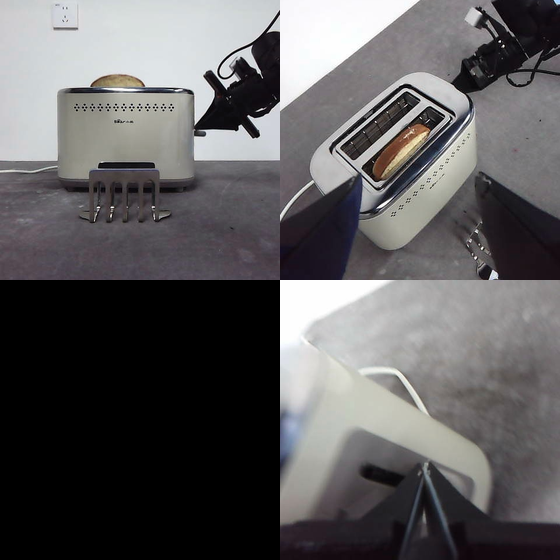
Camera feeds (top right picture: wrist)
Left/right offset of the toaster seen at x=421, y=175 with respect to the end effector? 0.3 cm right.
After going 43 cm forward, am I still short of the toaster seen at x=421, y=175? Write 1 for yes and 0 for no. 0
